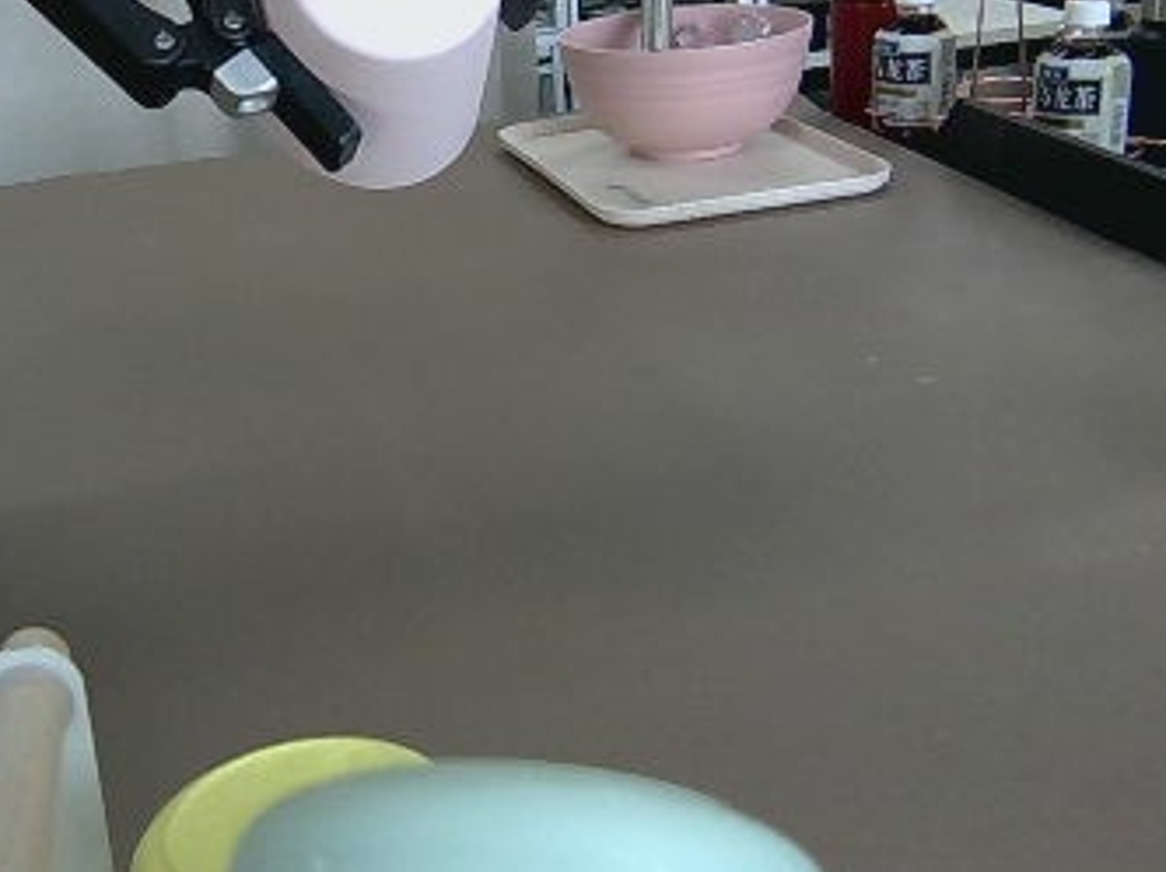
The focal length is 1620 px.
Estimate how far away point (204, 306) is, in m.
1.039
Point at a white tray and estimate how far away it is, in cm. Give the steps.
Pixel: (796, 162)
Opposite edges: (540, 171), (887, 171)
Span in the image = 887 - 540 = 347 px
Physical span ≈ 24.8 cm
Depth = focal length · physical span / span in the image = 1620 · 24.8 / 347 = 115.8 cm
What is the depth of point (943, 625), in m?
0.599
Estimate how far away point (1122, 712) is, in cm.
53.7
